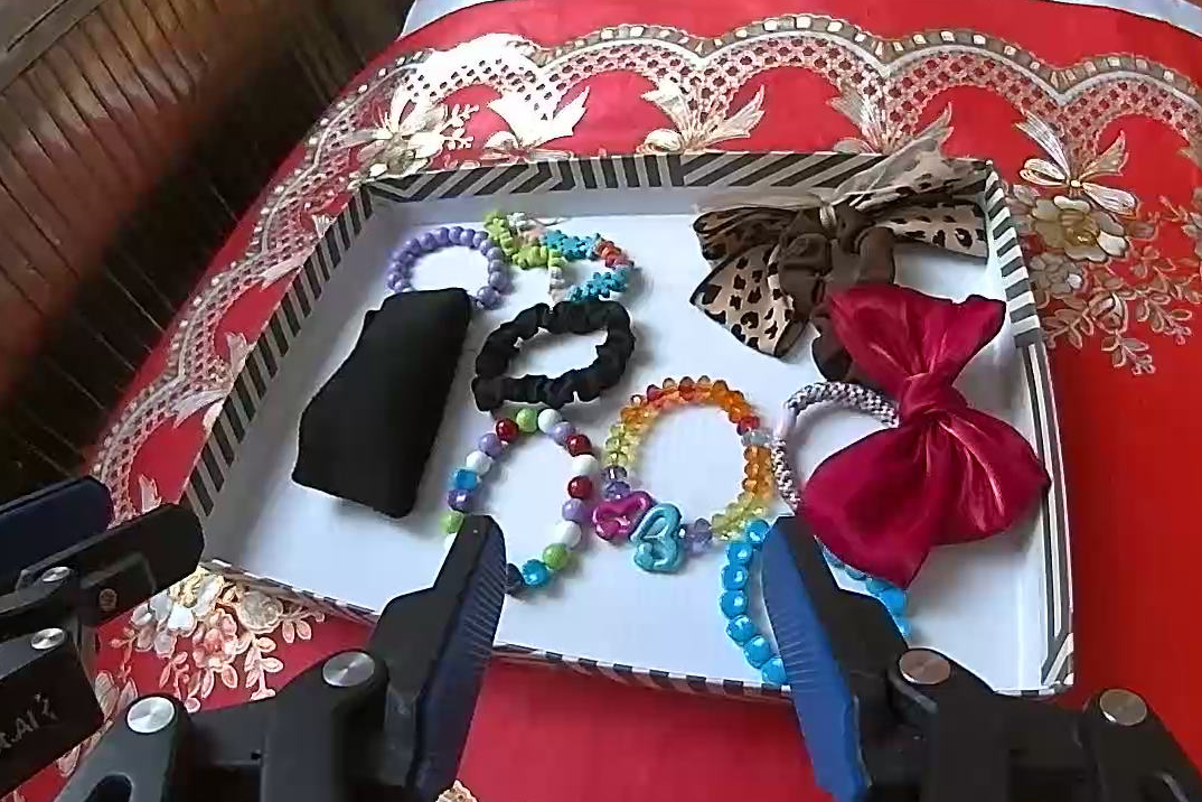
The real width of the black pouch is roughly 4.9cm.
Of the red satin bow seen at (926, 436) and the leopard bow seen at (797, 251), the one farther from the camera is the leopard bow.
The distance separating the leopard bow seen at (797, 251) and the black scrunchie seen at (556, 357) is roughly 11.0cm.
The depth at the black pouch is 26.0cm.
